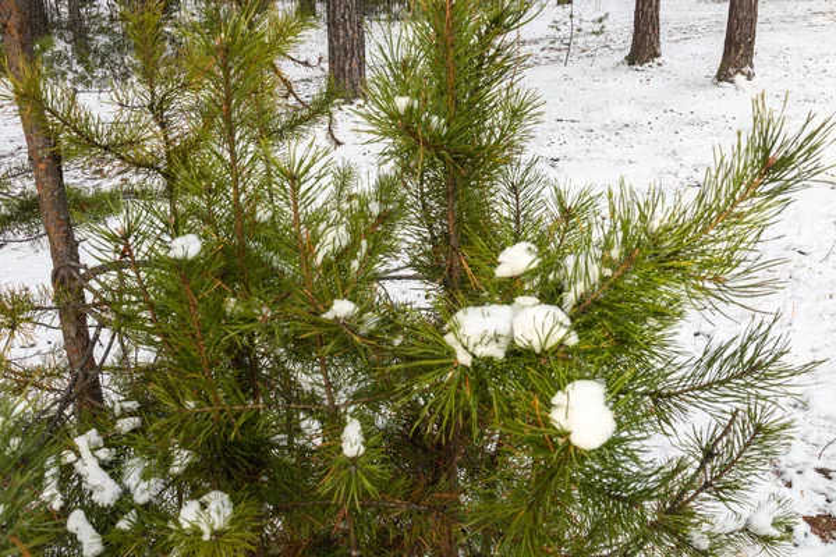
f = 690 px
Question: Give me the range from the camera to the point at (417, 73).
a: 95.3 centimeters b: 24.8 centimeters c: 48.6 centimeters d: 186.8 centimeters
Answer: a: 95.3 centimeters

Question: For this photo, is the point at (623, 261) or the snow on pine needle at (584, 414) closer to the camera?
a: the snow on pine needle at (584, 414) b: the point at (623, 261)
Answer: a: the snow on pine needle at (584, 414)

Question: camera to the snow clump on branch at (507, 329) distance pls
a: 215.6 centimeters b: 127.6 centimeters c: 75.5 centimeters
Answer: c: 75.5 centimeters

Question: camera to the snow mound at (481, 332) distance pls
a: 11.3 centimeters b: 75.6 centimeters c: 40.1 centimeters d: 21.2 centimeters
Answer: b: 75.6 centimeters

Question: Please report the distance between the lens and the point at (620, 261).
a: 230.5 centimeters b: 133.9 centimeters c: 77.7 centimeters d: 45.1 centimeters
Answer: c: 77.7 centimeters

Question: From this vantage point, how far off is the point at (662, 403)?
a: 21.7 centimeters b: 47.2 centimeters c: 102.9 centimeters
Answer: c: 102.9 centimeters

Question: Estimate the real-world distance between the snow on pine needle at (584, 414) and the snow clump on branch at (507, 329).
a: 8.7 centimeters b: 13.6 centimeters
Answer: b: 13.6 centimeters

